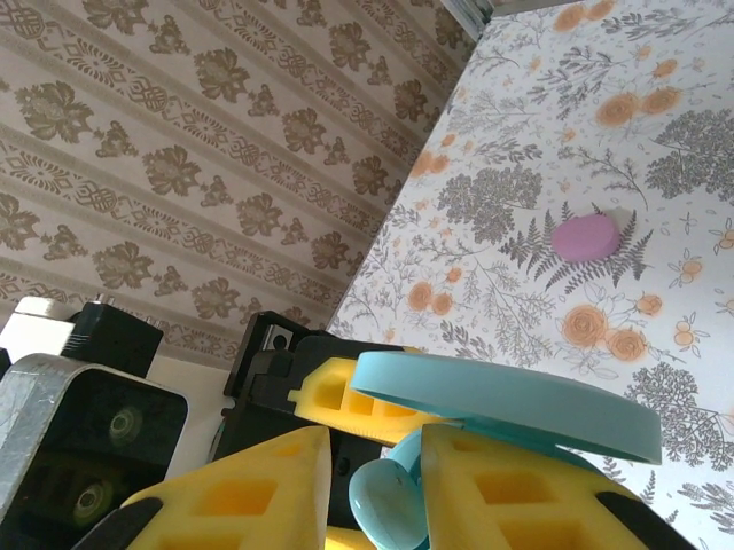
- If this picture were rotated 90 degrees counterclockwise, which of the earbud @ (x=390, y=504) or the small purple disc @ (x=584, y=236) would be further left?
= the small purple disc
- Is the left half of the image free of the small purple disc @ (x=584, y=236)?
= yes
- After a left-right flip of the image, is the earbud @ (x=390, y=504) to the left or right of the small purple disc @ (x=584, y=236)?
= right
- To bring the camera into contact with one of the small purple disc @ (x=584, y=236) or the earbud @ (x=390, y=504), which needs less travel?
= the earbud
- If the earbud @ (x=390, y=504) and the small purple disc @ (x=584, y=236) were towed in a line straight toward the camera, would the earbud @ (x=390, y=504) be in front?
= yes
